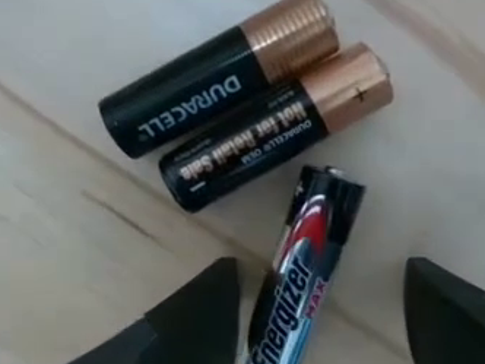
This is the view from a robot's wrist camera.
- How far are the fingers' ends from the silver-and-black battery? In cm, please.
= 1.5
